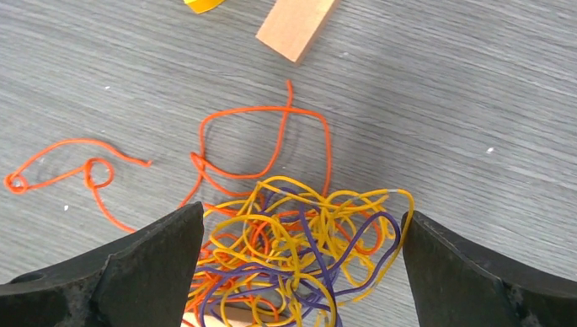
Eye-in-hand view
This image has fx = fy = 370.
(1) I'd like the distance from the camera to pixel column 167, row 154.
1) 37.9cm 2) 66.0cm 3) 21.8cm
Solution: 3
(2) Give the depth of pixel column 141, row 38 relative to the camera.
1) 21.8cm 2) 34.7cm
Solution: 1
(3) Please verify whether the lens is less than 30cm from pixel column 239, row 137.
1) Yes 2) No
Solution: 1
